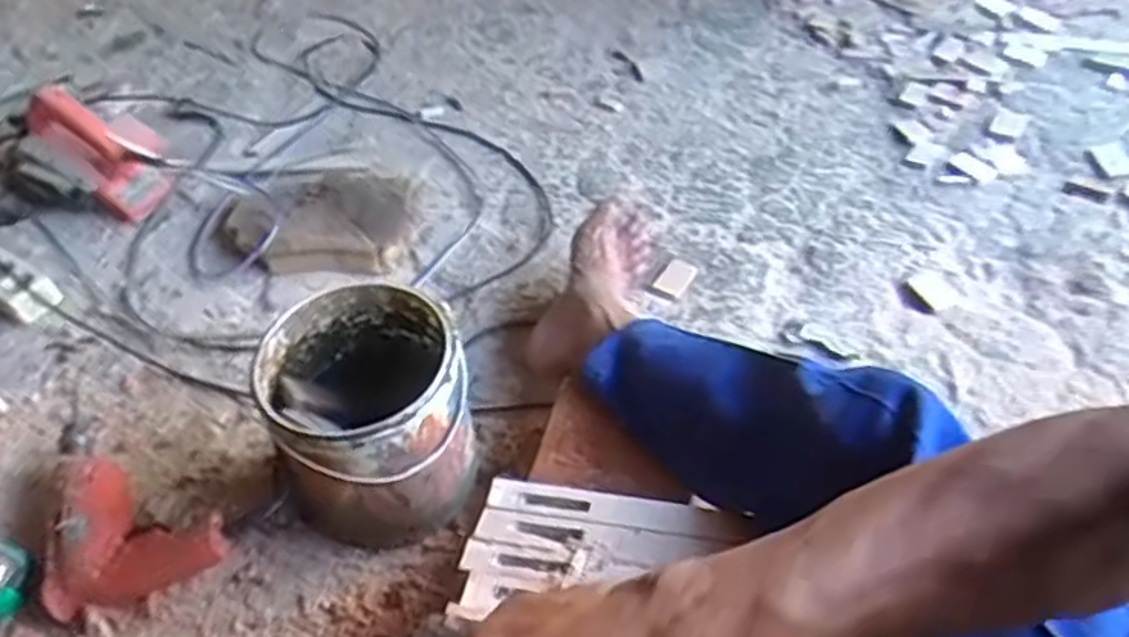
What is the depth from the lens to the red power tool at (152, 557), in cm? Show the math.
Edges: (44, 544), (229, 543)
Physical size across the view: about 17.5 cm
Size in pixels = sqrt((229 - 44)^2 + (544 - 543)^2) = 185 px
Focal length: about 900 px
Distance from the camera = focal length * physical size / size in pixels = 900 * 17.5 / 185 = 85.1 cm
